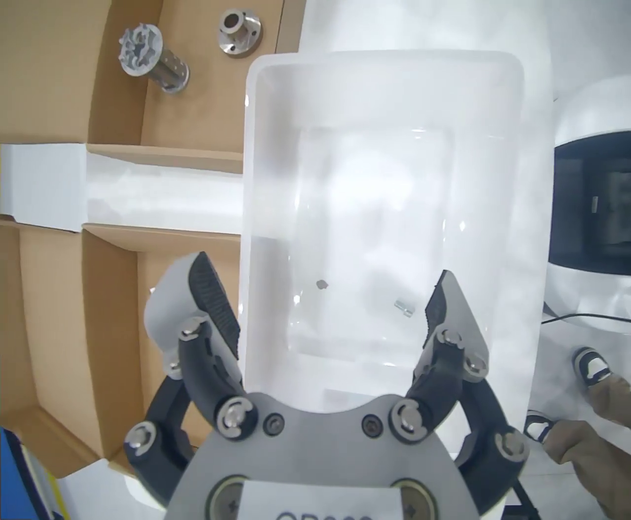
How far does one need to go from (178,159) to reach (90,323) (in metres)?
0.23

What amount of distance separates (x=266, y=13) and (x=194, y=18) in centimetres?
9.7

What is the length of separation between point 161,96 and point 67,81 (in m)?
0.10

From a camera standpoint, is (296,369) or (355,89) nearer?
(355,89)

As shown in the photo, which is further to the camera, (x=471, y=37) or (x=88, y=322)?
(x=88, y=322)

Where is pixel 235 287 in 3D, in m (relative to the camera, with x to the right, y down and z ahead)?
(-0.094, 0.033, 0.298)

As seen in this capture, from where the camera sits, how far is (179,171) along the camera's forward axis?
0.29 m

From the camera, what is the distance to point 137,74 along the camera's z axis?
236 mm

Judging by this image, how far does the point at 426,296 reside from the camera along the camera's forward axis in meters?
0.26

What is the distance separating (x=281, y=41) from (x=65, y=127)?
250 millimetres

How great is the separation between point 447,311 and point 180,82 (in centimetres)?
36.3

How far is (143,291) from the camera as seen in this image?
31.6cm

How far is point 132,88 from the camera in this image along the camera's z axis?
0.887ft

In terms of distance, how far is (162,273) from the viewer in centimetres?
30.9

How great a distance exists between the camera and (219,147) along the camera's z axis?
0.917 ft

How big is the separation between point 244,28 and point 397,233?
0.910ft

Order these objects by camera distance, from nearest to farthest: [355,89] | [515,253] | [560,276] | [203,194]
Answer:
1. [355,89]
2. [515,253]
3. [203,194]
4. [560,276]

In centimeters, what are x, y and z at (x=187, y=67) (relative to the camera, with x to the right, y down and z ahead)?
(-15.0, -23.6, 27.2)

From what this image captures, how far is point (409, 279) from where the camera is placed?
10.37 inches

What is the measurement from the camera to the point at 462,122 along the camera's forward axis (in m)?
0.22

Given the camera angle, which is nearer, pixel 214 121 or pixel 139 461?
pixel 139 461

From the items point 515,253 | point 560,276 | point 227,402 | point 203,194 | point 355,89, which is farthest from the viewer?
point 560,276

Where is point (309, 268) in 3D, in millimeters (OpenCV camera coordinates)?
(0, 8, 279)
